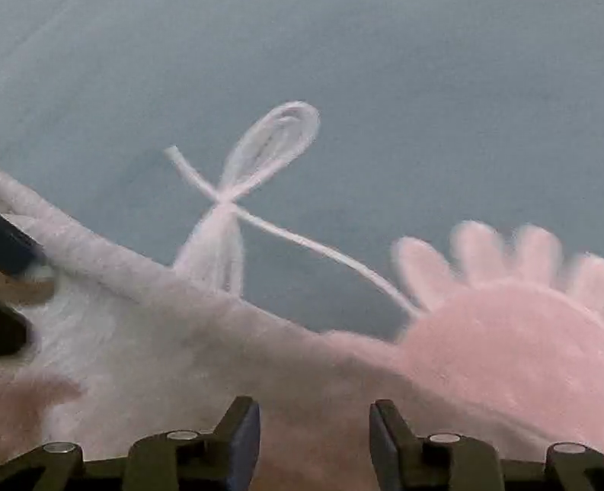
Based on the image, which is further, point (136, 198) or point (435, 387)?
point (136, 198)

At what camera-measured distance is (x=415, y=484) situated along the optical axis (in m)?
0.09

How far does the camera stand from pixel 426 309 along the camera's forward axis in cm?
19.3

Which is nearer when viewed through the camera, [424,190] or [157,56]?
[424,190]

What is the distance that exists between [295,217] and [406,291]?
55mm

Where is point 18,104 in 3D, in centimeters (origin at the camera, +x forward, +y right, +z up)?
(30.8, -17.3, 8.8)

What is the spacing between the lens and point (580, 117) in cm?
22.2

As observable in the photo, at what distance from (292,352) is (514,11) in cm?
21.0

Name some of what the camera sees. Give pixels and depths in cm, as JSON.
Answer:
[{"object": "pale blue bedsheet", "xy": [486, 47], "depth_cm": 25.3}]

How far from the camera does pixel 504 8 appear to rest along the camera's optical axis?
0.27 m

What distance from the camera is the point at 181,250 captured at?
0.742ft

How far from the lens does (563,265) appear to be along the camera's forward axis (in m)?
0.19

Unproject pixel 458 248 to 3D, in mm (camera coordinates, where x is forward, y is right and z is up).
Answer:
(203, 58, -1)

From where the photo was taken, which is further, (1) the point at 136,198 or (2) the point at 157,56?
(2) the point at 157,56

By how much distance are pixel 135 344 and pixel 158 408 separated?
0.03 metres

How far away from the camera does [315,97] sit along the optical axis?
25.5 cm

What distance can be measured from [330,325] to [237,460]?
0.339ft

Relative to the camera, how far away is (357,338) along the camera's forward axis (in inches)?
7.58
